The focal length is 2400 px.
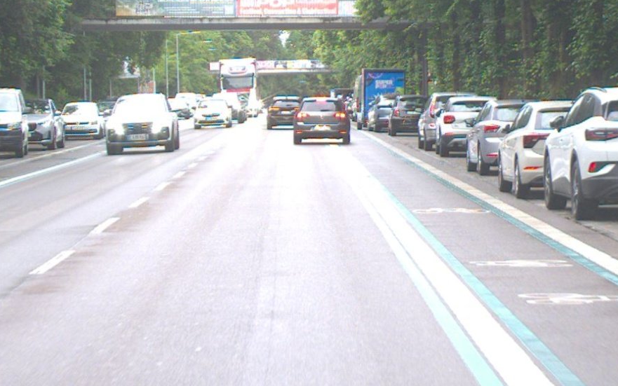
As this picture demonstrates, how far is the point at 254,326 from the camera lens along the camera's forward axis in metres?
15.9

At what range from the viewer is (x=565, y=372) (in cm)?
1321

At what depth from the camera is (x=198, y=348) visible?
14.3 meters

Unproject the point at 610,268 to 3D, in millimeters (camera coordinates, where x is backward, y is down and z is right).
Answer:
(-21044, 659, 2639)

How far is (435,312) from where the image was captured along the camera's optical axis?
1677 cm

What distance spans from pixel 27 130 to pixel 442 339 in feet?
177

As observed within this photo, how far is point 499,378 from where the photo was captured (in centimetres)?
1296

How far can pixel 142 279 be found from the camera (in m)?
20.1

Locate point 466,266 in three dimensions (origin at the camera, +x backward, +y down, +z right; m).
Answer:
(-21.19, 0.65, 1.39)

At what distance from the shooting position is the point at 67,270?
20693mm

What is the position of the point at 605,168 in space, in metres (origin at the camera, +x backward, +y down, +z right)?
(-28.38, -0.29, 3.49)

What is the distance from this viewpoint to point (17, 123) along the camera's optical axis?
67752mm

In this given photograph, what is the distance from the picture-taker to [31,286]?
749 inches
